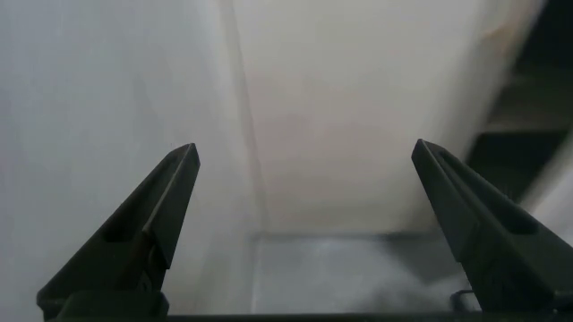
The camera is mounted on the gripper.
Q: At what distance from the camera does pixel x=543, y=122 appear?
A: Approximately 0.486 m.
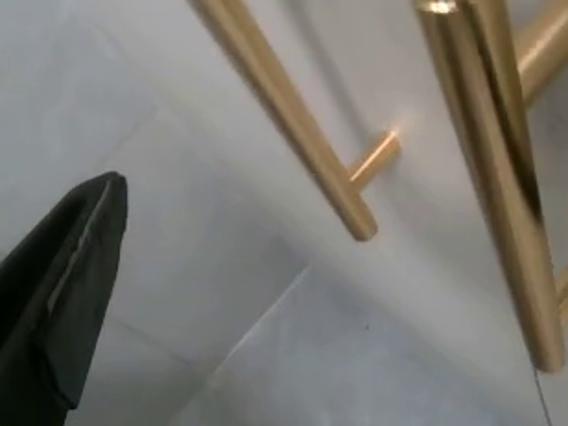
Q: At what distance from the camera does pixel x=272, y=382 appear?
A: Approximately 0.813 m.
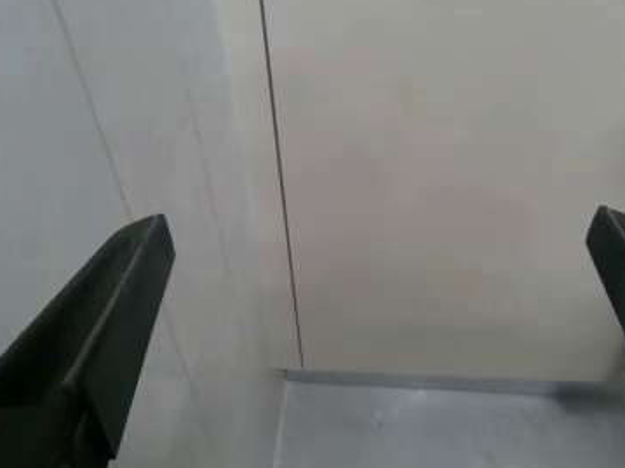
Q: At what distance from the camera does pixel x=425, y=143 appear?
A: Approximately 0.465 m.
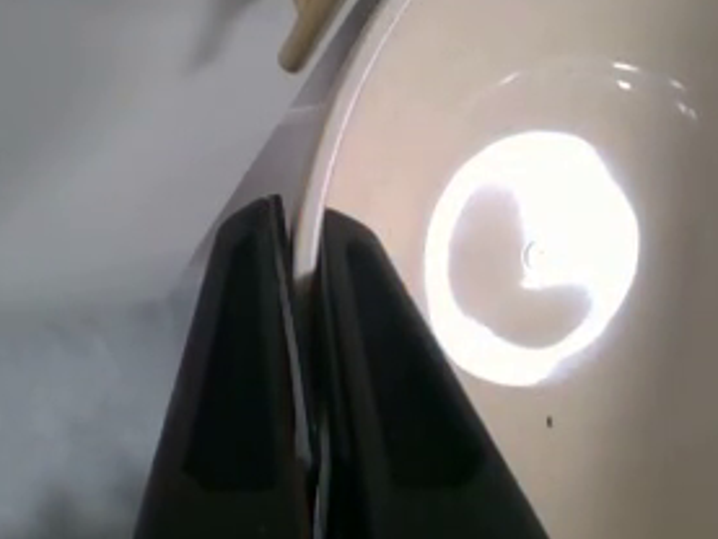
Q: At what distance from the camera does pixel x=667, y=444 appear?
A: Approximately 0.198 m.
